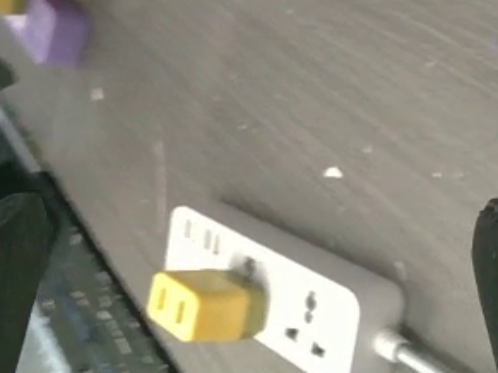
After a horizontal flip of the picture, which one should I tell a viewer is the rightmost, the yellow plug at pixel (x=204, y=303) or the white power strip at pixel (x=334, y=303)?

The yellow plug.

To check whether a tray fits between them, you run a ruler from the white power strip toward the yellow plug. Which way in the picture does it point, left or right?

Left.

